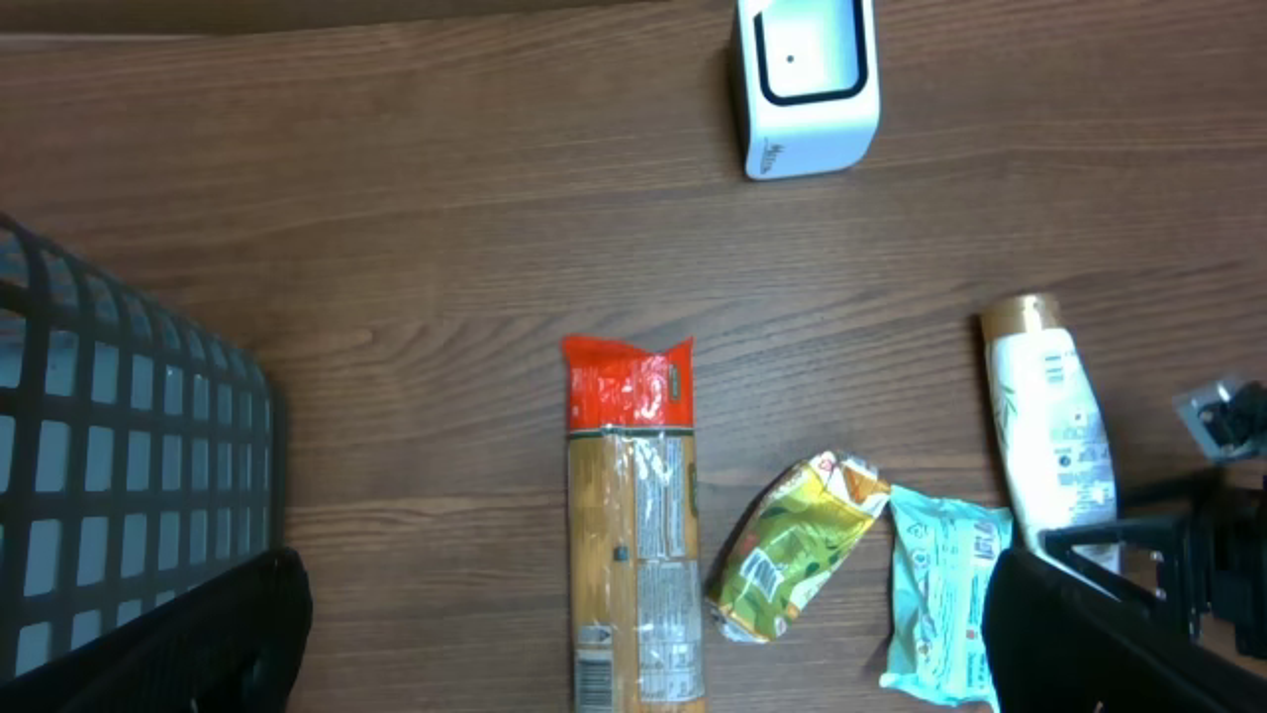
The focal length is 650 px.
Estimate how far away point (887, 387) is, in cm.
45.5
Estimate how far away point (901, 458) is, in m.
0.445
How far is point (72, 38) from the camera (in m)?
0.519
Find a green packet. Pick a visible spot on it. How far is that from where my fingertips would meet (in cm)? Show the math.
Where the fingertips would meet: at (629, 586), depth ~ 9.5 cm
Green packet: at (820, 506), depth ~ 40.5 cm
Ahead = object depth - fingertip depth = 40.5 - 9.5 = 31.0 cm
Right of the fingertips ~ 11.7 cm
Down from the fingertips ~ 5.9 cm
Total distance = sqrt(ahead**2 + right**2 + down**2) = sqrt(31.0**2 + 11.7**2 + 5.9**2) = 33.7 cm
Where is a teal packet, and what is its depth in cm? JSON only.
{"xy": [953, 533], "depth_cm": 41.3}
